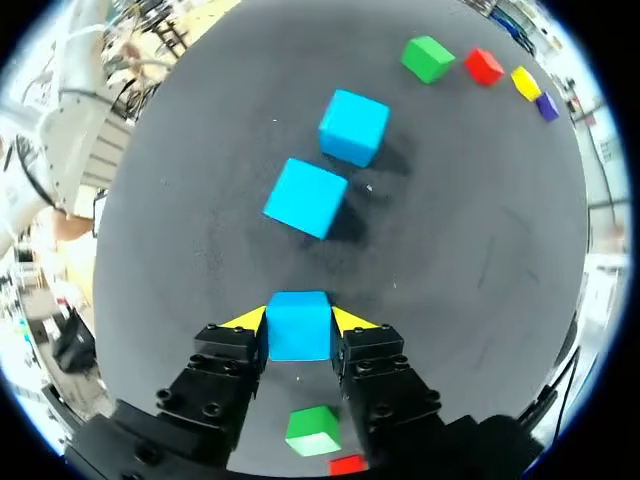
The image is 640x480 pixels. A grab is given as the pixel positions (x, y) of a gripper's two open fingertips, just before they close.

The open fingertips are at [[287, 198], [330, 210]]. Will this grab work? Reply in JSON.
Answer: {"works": false, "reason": "too_narrow"}

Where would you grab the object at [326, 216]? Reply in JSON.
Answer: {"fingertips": [[266, 187], [353, 223]]}

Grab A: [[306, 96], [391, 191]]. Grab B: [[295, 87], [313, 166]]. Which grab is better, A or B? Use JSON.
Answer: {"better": "A", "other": "slips"}

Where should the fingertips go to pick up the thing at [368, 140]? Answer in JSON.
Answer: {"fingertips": [[309, 121], [392, 153]]}

